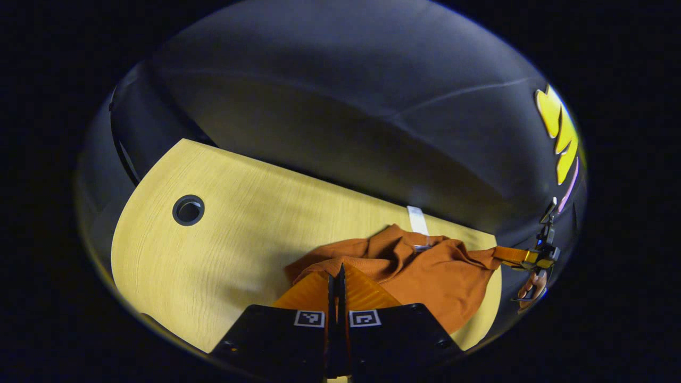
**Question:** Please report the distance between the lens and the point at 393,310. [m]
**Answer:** 0.061 metres

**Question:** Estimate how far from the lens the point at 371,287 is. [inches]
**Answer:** 3.8 inches

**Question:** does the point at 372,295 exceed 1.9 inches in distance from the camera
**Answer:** yes

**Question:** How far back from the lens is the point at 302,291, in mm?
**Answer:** 90 millimetres

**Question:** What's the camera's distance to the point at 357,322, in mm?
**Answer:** 55 millimetres

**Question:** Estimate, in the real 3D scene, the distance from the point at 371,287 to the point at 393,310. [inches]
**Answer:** 1.4 inches

